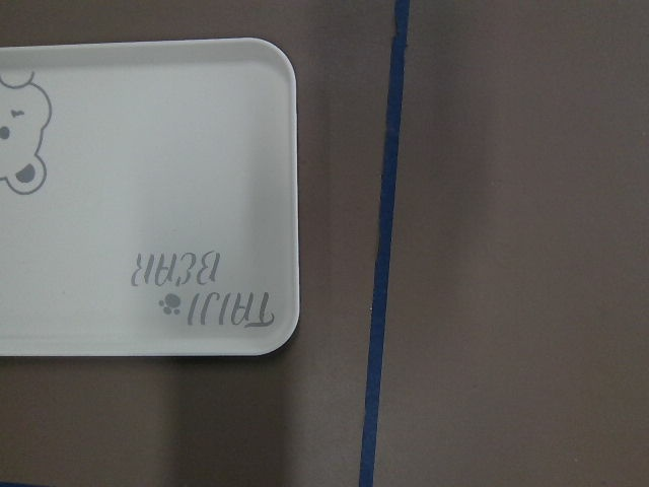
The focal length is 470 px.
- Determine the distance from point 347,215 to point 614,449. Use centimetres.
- 25.3 cm.
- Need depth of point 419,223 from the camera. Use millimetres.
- 335 mm.
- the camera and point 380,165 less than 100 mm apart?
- Nope.
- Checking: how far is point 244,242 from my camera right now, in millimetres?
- 339 mm.
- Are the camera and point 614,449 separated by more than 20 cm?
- Yep.
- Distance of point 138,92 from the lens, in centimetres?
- 34.1 cm.
